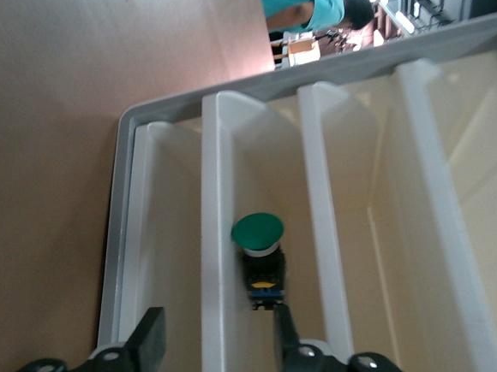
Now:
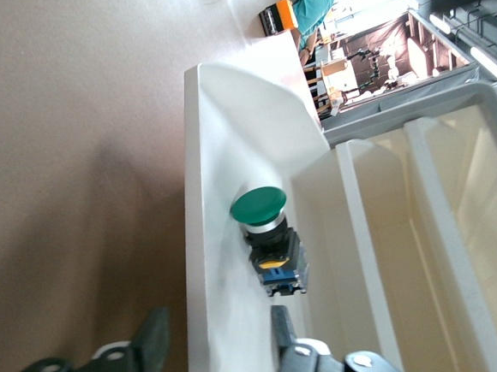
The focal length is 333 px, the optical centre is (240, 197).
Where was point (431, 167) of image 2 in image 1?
[429, 128]
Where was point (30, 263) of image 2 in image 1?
out of view
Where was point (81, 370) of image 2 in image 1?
on the gripper
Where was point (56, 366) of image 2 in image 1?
on the gripper
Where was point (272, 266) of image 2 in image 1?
moved
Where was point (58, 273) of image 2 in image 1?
out of view
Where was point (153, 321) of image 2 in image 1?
on the gripper
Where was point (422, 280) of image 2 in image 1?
[373, 275]
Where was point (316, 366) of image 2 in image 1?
on the gripper
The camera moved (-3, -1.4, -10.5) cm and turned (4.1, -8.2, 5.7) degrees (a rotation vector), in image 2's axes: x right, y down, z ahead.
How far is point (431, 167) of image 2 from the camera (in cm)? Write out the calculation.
Match in image 1: (429, 128)
Lens distortion: small
Without the rotation = (429, 128) rotated by (-4.1, 8.2, -5.7) degrees = (487, 125)
Shift in x = 487 - 431 = 56 px
Pixels from centre = 487 - 240 = 247 px
Depth = (focal length * move right - pixels from centre * move ahead) / shift = (333 * (-3) - 247 * (-10.5)) / 56 = (-999 - (-2593.5)) / 56 = 1594.5 / 56 = 28.5 cm
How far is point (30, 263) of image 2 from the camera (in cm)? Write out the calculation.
Match in image 1: out of view, so can't triangulate
Depth ≈ 17.6 cm
